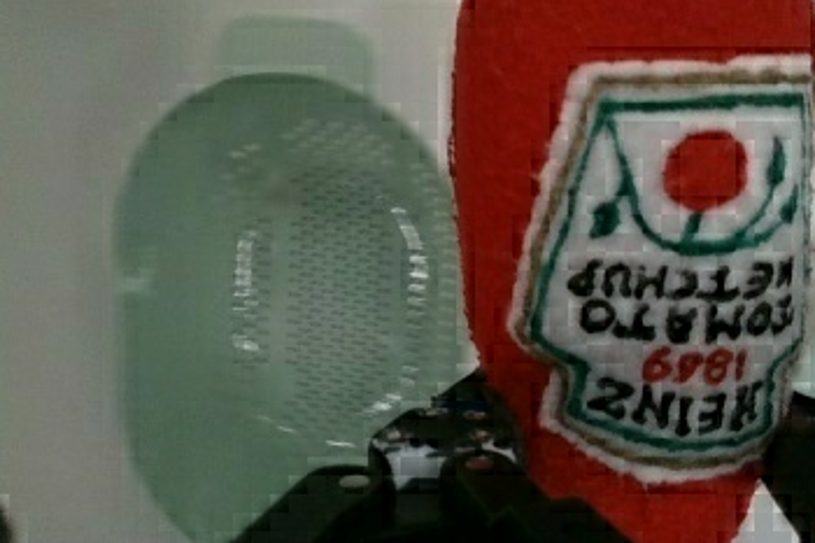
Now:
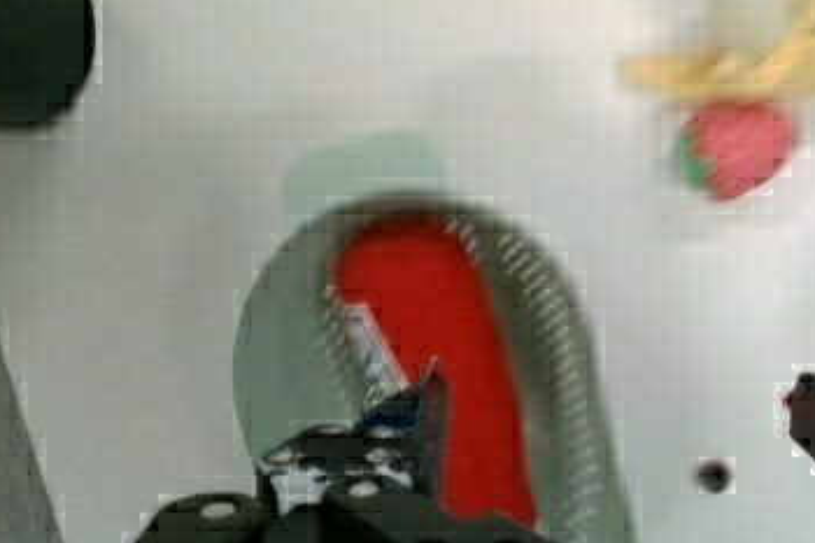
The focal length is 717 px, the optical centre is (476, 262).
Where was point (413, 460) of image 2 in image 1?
on the gripper
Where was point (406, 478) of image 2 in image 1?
on the gripper
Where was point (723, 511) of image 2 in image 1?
out of view
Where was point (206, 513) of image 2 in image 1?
on the gripper
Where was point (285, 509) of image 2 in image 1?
on the gripper
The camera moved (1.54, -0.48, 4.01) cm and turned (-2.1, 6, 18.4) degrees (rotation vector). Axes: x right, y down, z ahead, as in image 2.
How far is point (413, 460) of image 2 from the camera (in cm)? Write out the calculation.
Match in image 1: it moves with the camera, so can't triangulate
Estimated depth ~ 11.3 cm
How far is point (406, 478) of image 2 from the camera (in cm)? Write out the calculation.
Match in image 1: it moves with the camera, so can't triangulate
Estimated depth ~ 10.8 cm
